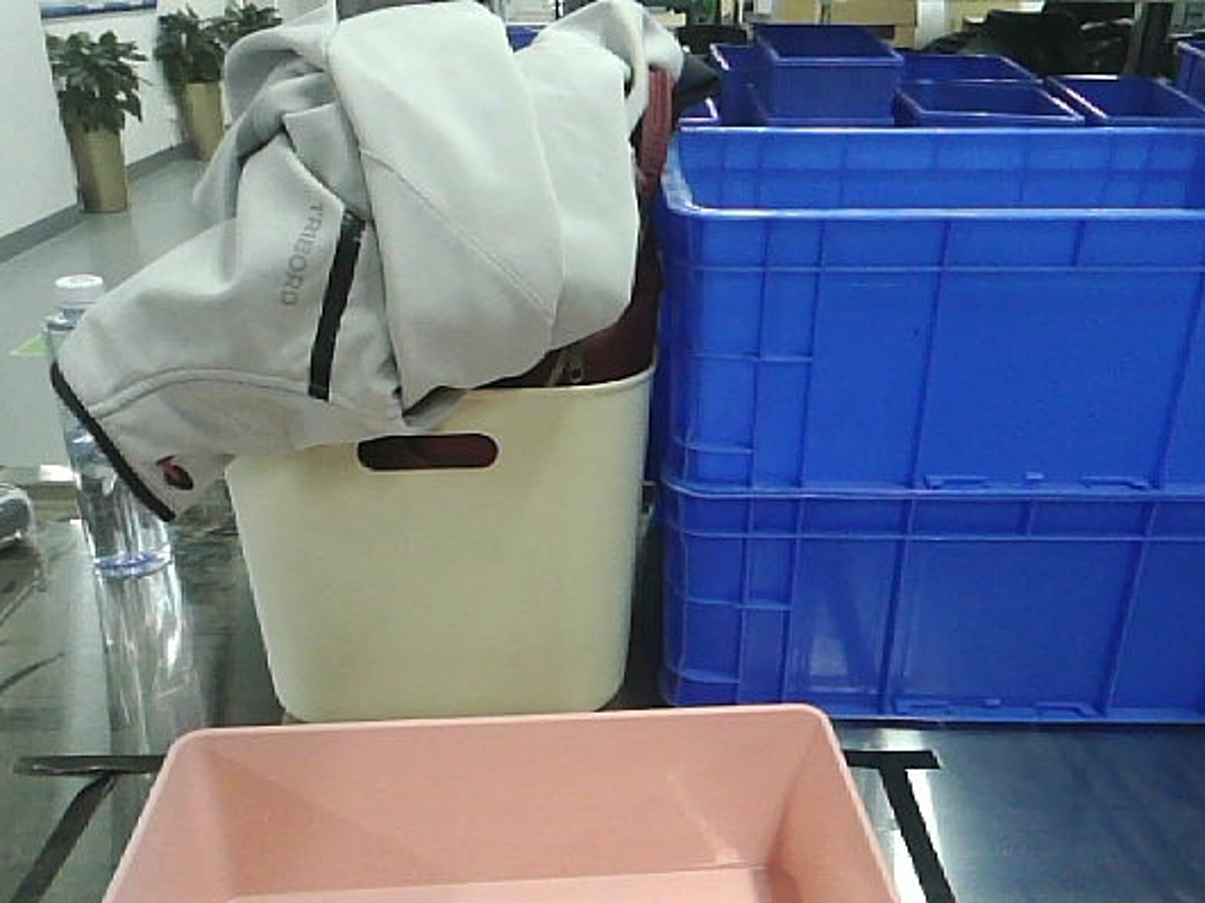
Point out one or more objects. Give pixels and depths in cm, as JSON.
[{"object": "pink plastic bin", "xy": [632, 897], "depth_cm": 58.6}, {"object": "clear water bottle", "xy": [121, 550], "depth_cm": 89.0}, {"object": "grey jacket", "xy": [402, 207], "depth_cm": 48.4}, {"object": "cream plastic basket", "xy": [509, 588], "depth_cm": 66.3}, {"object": "dark red garment", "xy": [627, 350], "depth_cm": 63.9}]
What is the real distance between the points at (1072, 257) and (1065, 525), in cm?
16.1
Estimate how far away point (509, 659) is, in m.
0.68
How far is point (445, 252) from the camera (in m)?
0.49
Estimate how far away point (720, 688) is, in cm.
71.4
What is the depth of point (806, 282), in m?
0.59
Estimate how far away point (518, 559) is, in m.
0.65
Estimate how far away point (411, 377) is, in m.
0.51
